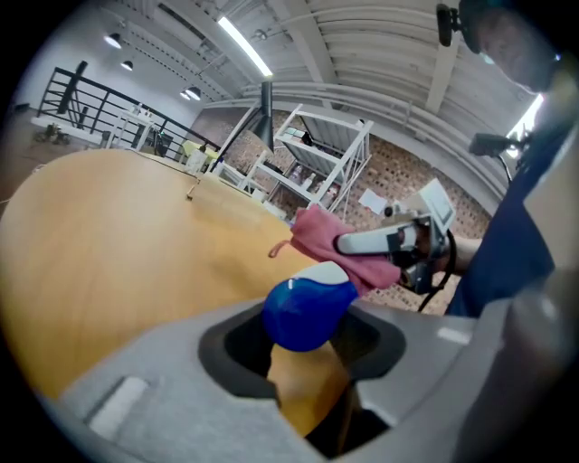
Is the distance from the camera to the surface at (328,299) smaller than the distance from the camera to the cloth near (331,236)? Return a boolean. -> True
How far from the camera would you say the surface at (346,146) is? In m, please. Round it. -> Approximately 1.50 m
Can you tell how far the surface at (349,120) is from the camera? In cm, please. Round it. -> Approximately 164 cm
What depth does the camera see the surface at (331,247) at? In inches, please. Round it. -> Approximately 6 in
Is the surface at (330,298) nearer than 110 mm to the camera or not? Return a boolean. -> True
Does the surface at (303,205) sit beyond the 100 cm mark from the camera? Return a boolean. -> True
